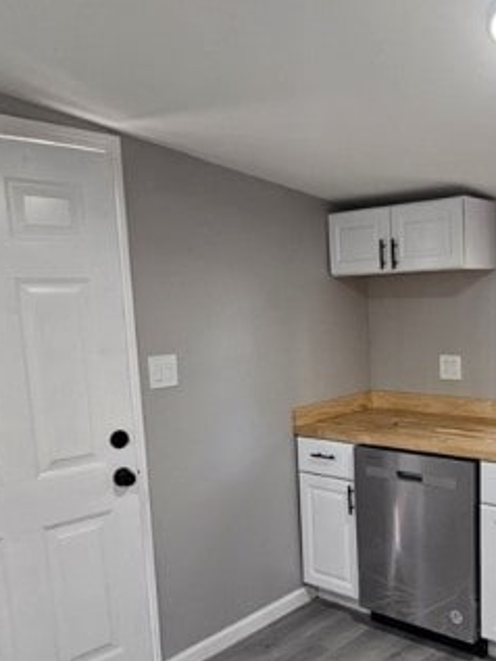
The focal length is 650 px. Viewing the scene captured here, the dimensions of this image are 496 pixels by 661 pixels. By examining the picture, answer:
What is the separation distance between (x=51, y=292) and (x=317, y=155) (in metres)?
1.10

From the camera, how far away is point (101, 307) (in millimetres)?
2490

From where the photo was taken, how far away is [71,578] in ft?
7.89

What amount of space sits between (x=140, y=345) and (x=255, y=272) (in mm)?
669

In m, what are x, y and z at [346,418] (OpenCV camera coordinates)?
(0.53, 0.47, 3.33)

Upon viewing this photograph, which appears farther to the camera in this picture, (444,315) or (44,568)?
(444,315)

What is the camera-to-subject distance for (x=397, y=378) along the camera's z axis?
11.3 feet

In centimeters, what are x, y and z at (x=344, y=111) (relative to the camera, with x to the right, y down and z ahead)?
(34, -70, 219)

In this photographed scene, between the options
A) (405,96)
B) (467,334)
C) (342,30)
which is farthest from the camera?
(467,334)

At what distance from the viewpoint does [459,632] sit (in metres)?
2.51

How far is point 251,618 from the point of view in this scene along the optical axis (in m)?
2.95

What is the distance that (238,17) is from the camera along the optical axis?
170 cm

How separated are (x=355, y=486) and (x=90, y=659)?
48.6 inches

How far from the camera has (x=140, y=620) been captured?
2563mm

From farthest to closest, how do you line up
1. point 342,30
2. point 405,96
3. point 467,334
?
point 467,334 > point 405,96 > point 342,30

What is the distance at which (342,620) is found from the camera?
9.75ft

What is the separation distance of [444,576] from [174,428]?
50.0 inches

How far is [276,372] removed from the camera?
3.10 m

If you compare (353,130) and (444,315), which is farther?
(444,315)

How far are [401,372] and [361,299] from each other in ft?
1.48

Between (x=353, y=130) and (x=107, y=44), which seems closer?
(x=107, y=44)

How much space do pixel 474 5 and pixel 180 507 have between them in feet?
6.77

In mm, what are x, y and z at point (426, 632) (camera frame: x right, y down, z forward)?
(800, 1363, 2711)
